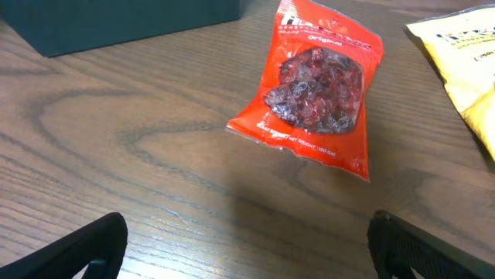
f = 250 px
To center on the packet at pixel (303,116), the arm must translate right.
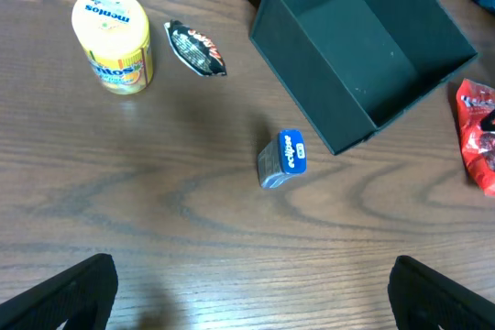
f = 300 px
To center on the container at pixel (111,22), the arm must translate left.
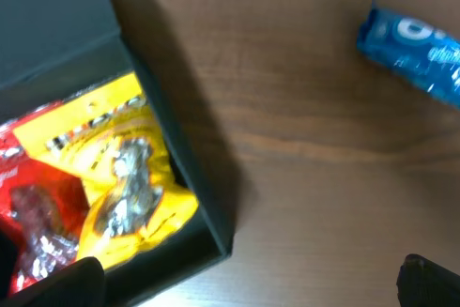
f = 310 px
To center on the packet at pixel (446,69), the arm must translate right.
